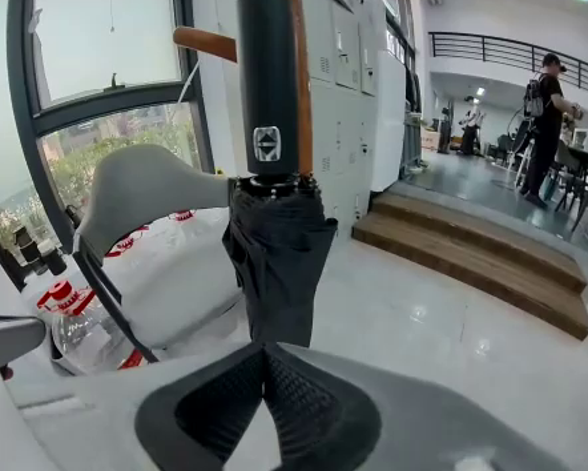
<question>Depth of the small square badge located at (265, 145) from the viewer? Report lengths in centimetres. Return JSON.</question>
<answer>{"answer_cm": 10.2}</answer>
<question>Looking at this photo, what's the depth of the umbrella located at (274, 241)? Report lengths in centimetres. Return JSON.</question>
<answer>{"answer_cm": 11.7}</answer>
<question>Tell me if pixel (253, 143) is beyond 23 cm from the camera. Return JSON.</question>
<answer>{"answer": false}</answer>
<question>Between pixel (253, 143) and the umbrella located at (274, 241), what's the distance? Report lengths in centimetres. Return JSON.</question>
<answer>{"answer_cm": 5.7}</answer>
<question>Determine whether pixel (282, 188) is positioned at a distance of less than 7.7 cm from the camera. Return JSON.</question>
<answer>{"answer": false}</answer>
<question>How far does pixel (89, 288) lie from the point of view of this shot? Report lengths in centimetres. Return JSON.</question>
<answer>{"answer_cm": 36.5}</answer>
